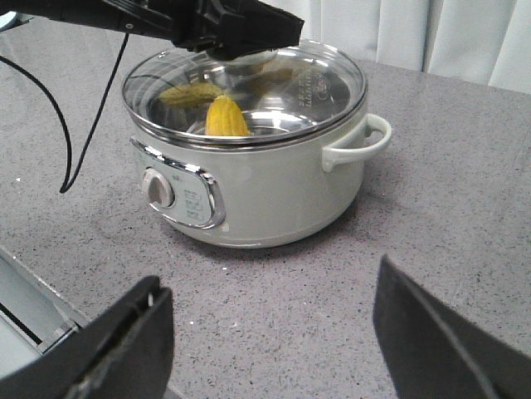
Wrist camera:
- Still short of the corn at pixel (226, 120) after the jaws advance 800 millimeters straight ahead?
- no
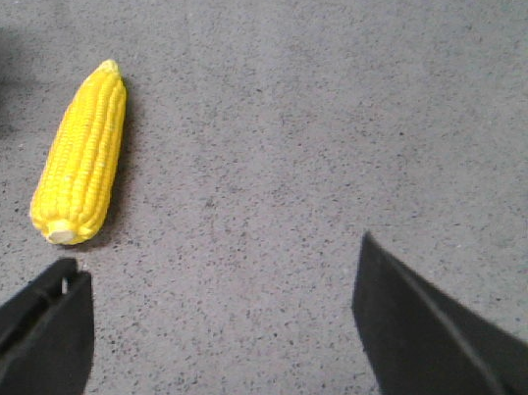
- Still short of the corn at pixel (71, 197) after the jaws advance 300 millimeters straight ahead?
- no
